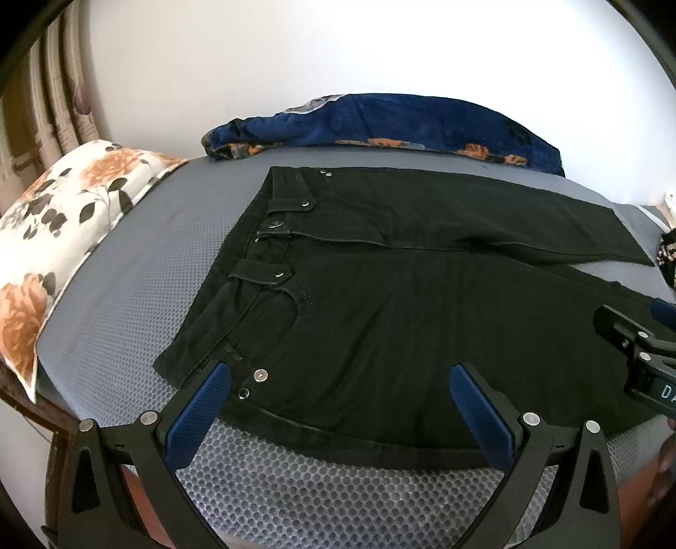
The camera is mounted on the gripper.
From this vantage point, how far off is the blue floral blanket @ column 380, row 127 (cm)?
approx. 41.8 centimetres
Depth estimate for pixel column 530, row 384, please. [cm]
approx. 15.0 centimetres
At what distance from the camera does pixel column 465, row 82 appear (cm)?
approx. 38.7 centimetres
Estimate the distance from the camera to pixel column 505, row 152. [cm]
approx. 40.0 centimetres
I need to know which of pixel column 508, row 283 and pixel column 436, row 239 is farther from the camera.
pixel column 436, row 239
what's the real distance pixel column 342, row 90 to pixel column 465, row 82
[cm]
approx. 27.6 centimetres
Could you estimate how far pixel column 342, row 90 is from the camera (cm)?
approx. 46.1 centimetres
